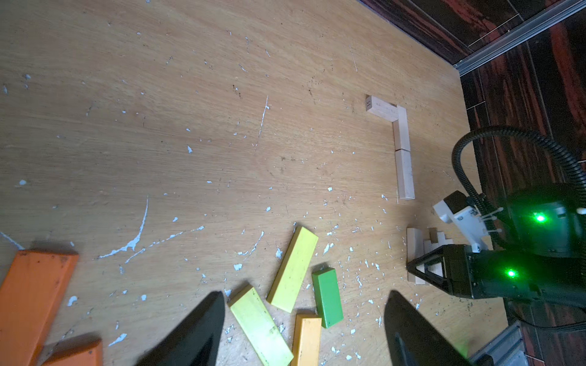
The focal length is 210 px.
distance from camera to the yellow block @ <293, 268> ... 25 centimetres
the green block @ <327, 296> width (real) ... 3 centimetres
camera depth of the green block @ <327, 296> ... 26 centimetres
